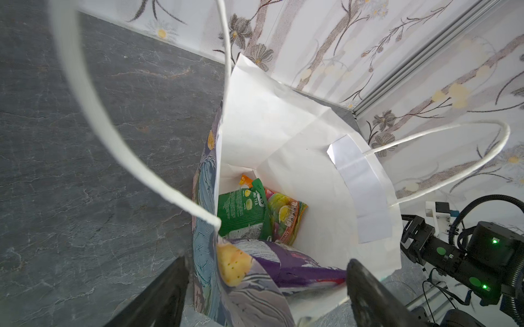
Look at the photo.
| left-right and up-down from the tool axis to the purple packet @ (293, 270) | 2.3 centimeters right / 5.8 centimeters down |
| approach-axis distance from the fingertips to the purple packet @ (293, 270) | 3.7 centimeters |
